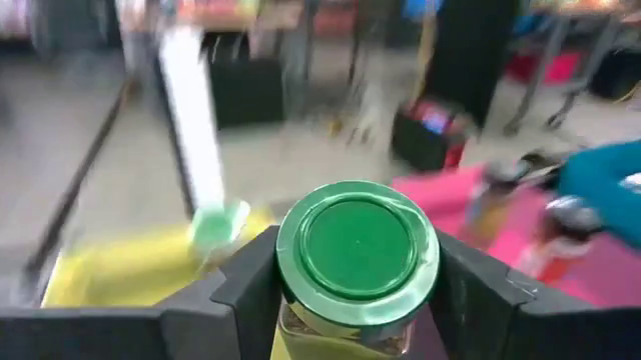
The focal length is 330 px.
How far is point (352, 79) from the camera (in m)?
3.509
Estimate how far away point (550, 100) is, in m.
3.215
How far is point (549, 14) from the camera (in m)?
2.463
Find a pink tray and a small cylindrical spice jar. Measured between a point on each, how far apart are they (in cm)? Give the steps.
Pink tray: pixel (602, 280), depth: about 33.7 cm
Small cylindrical spice jar: pixel (357, 245), depth: about 8.4 cm
Gap in the image plane: about 29.7 cm
Depth gap = 33.7 - 8.4 = 25.3 cm
Total distance = sqrt(gap in the image plane^2 + depth gap^2) = sqrt(29.7^2 + 25.3^2) = 39.0 cm
